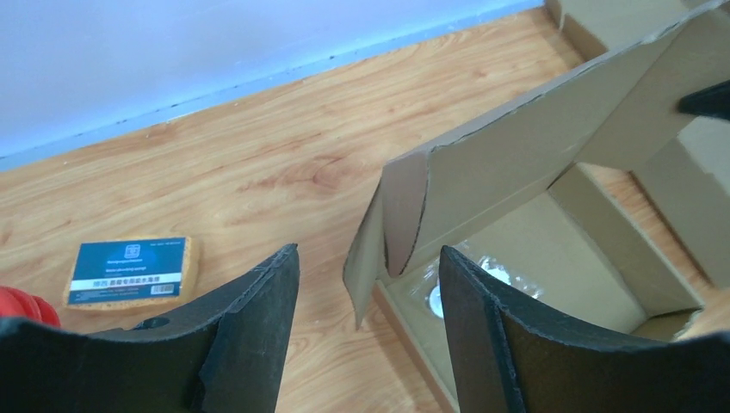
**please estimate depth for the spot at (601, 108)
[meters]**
About 0.298 meters

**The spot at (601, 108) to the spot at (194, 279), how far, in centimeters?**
About 40.6 centimeters

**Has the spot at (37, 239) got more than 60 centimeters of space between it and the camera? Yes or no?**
No

